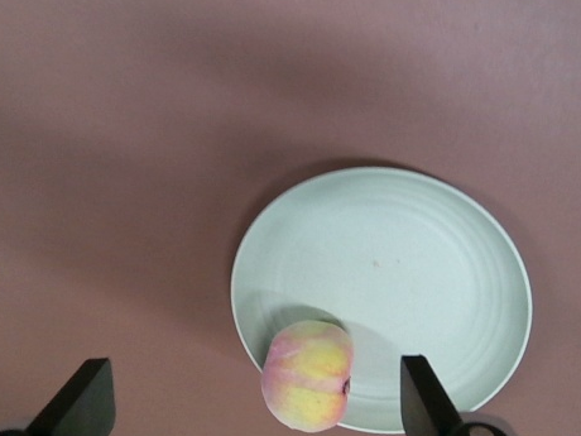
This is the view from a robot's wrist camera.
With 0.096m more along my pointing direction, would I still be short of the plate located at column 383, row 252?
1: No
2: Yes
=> 2
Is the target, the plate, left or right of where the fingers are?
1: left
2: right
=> 2
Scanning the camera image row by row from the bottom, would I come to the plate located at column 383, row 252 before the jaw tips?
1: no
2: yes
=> 1
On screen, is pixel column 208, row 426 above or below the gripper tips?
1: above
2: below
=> 2
